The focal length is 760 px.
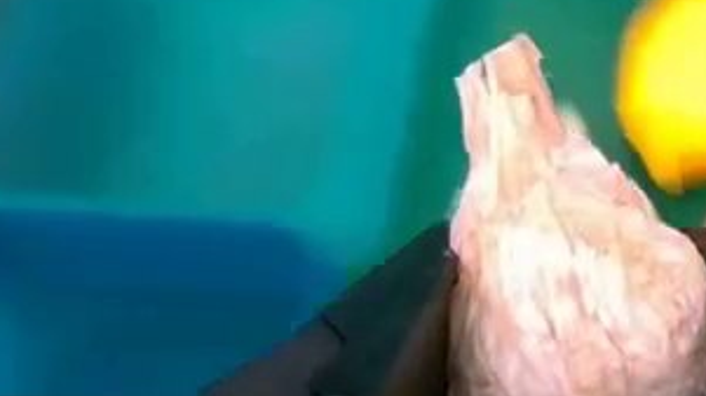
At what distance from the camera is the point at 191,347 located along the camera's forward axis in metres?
0.256

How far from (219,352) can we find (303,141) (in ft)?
0.243

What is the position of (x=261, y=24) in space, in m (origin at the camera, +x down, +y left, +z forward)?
(-0.067, 0.034, 0.299)

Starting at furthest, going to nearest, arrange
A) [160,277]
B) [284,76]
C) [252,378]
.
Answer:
[284,76]
[160,277]
[252,378]

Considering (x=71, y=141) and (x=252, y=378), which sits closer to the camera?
(x=252, y=378)

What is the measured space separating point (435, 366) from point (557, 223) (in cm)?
2.2

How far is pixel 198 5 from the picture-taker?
0.312 metres

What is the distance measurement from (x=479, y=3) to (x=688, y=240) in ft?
0.645

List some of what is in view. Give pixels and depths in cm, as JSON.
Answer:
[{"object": "white papery garlic bulb", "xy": [582, 324], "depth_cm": 8.2}]

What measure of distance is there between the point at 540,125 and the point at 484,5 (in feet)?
0.593

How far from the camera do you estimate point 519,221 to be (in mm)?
91

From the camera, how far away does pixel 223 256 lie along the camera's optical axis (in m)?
0.213

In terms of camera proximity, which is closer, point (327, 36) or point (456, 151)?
point (456, 151)

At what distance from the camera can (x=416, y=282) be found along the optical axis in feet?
0.286

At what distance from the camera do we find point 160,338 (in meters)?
0.261

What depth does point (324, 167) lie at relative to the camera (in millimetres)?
265

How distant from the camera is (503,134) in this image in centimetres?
10.2

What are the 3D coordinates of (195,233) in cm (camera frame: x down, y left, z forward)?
(0.8, 3.8, 20.3)
